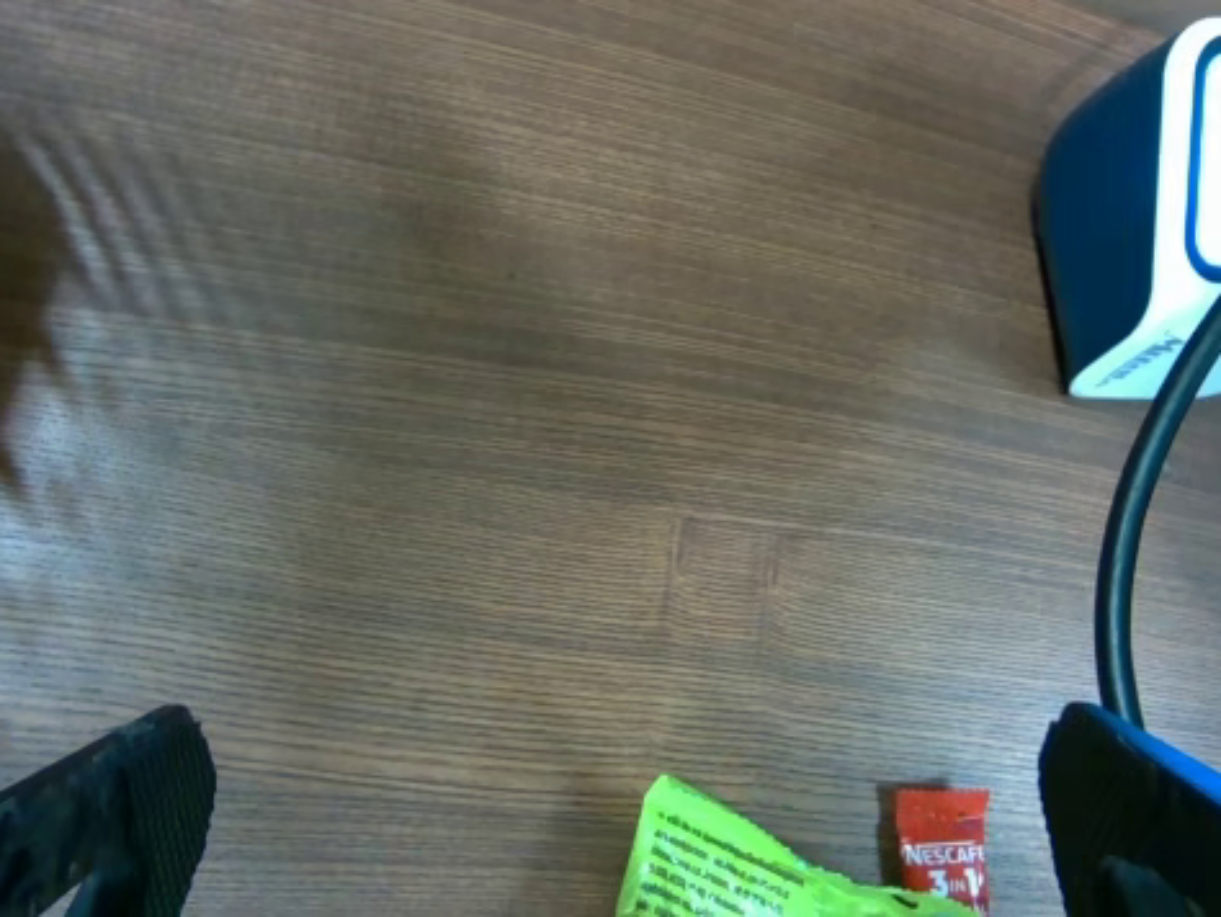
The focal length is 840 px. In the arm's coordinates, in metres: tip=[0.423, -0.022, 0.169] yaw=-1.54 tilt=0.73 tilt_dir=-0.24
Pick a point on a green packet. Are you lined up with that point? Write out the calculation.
Green packet: pixel (712, 866)
Where the gripper would land if lowered vertically: (490, 694)
Gap right in the image ≈ 0.066 m
Gap up in the image ≈ -0.049 m
Image right, in the arm's axes = (cos(yaw), sin(yaw)) = (cos(-1.54), sin(-1.54)) = (0.031, -1.000)
Image up, in the arm's axes = (-sin(yaw), cos(yaw)) = (1.000, 0.031)
Move = gap right × image right + gap up × image up = 0.066 × (0.031, -1.000) + (-0.049) × (1.000, 0.031) = (-0.047, -0.068) m
New position = tip + move = (0.423, -0.022) + (-0.047, -0.068) = (0.376, -0.090) m
Length of the move = √((-0.047)² + (-0.068)²) = 0.083 m
Lined up (within 0.02 m)? 0.083 ≥ 0.02, so no
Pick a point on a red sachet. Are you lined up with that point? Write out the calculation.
Red sachet: pixel (941, 812)
Where the gripper would land if lowered vertically: (490, 694)
Gap right in the image ≈ 0.157 m
Gap up in the image ≈ -0.040 m
Image right, in the arm's axes = (cos(yaw), sin(yaw)) = (cos(-1.54), sin(-1.54)) = (0.031, -1.000)
Image up, in the arm's axes = (-sin(yaw), cos(yaw)) = (1.000, 0.031)
Move = gap right × image right + gap up × image up = 0.157 × (0.031, -1.000) + (-0.040) × (1.000, 0.031) = (-0.035, -0.158) m
New position = tip + move = (0.423, -0.022) + (-0.035, -0.158) = (0.388, -0.180) m
Length of the move = √((-0.035)² + (-0.158)²) = 0.162 m
Lined up (within 0.02 m)? 0.162 ≥ 0.02, so no
